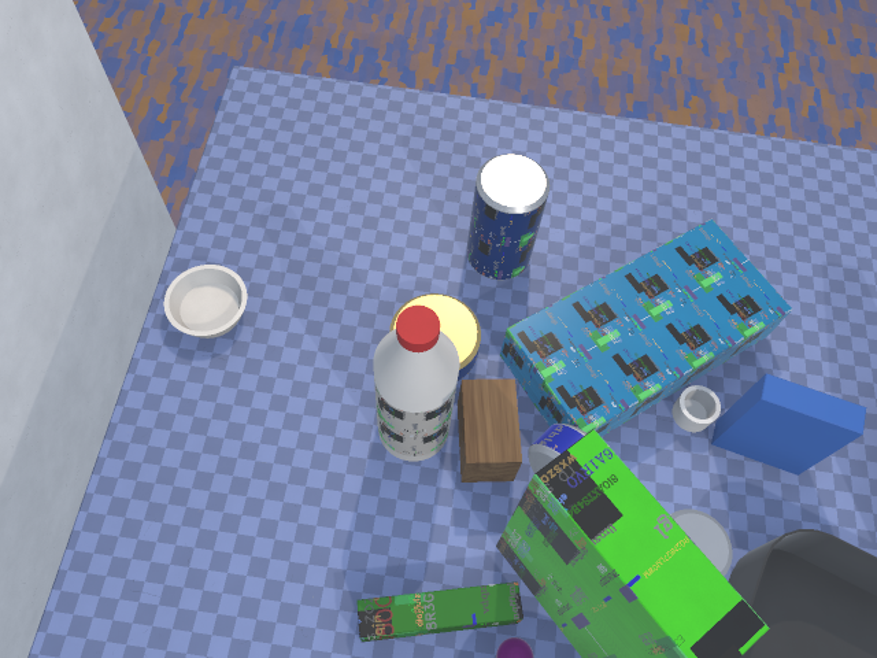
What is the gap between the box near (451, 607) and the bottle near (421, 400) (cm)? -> 11.7 cm
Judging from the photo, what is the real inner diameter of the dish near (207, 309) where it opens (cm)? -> 6.8 cm
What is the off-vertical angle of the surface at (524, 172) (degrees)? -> 90°
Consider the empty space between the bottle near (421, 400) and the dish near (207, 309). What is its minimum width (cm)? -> 15.9 cm
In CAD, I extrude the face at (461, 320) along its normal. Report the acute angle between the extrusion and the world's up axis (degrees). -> 0°
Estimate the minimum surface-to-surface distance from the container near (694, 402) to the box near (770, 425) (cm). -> 0.5 cm
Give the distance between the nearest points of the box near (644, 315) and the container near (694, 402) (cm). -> 0.6 cm
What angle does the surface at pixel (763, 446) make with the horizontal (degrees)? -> 90°
